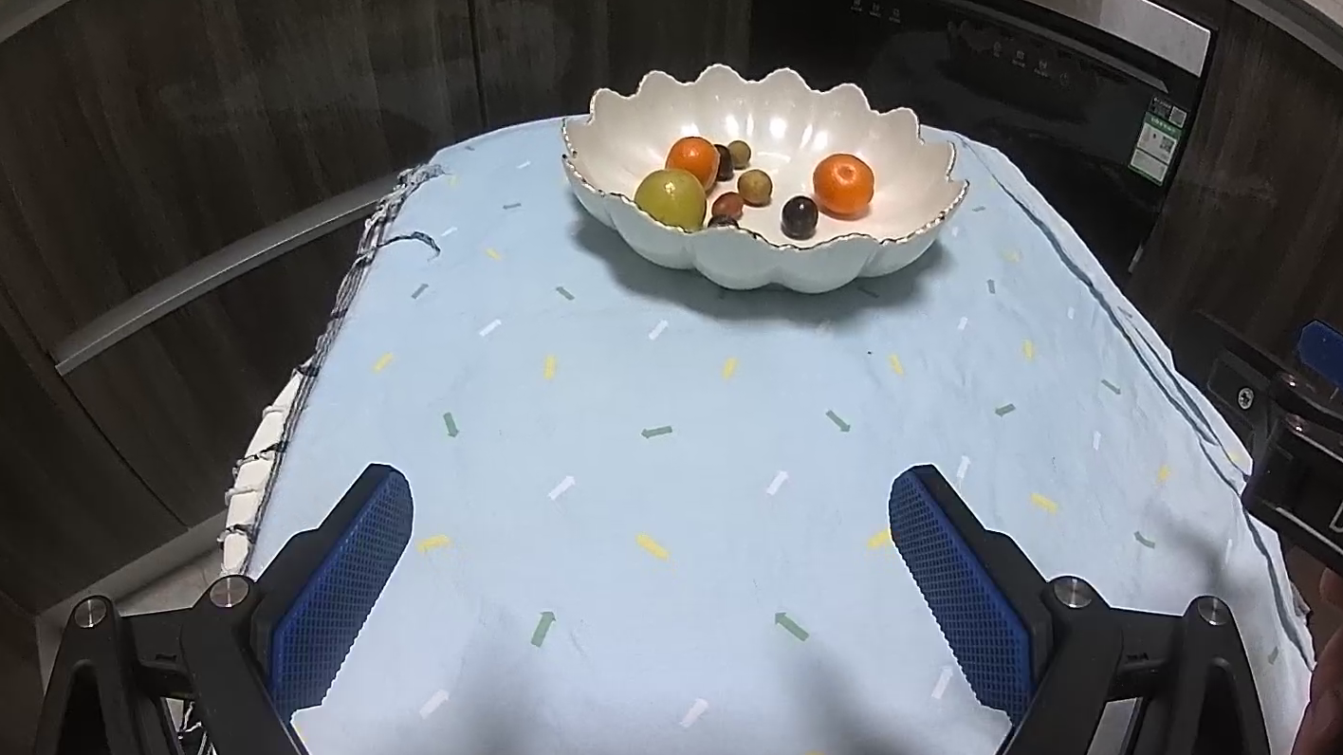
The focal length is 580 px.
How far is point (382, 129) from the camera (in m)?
0.549
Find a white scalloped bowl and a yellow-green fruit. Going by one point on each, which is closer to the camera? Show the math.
White scalloped bowl: pixel (791, 127), depth ≈ 48.3 cm
Yellow-green fruit: pixel (670, 195), depth ≈ 36.3 cm
Comparison: 36.3 < 48.3
Closer: yellow-green fruit
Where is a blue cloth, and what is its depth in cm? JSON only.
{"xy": [654, 649], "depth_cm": 19.1}
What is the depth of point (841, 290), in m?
0.359
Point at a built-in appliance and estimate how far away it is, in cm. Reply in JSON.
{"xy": [1034, 59], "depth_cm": 47.5}
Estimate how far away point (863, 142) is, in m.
0.453
